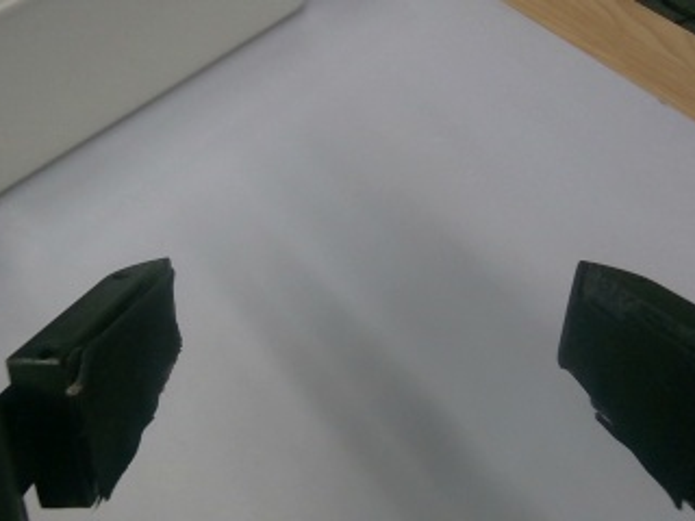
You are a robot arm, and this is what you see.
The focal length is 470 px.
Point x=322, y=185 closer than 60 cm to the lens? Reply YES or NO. YES
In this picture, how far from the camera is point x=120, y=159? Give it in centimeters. approx. 27.7 cm
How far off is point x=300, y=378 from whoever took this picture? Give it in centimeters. approx. 22.8 cm
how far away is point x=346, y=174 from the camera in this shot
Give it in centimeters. approx. 27.7 cm
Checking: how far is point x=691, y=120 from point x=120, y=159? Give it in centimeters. approx. 34.9 cm
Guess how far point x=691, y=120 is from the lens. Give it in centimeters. approx. 30.0 cm
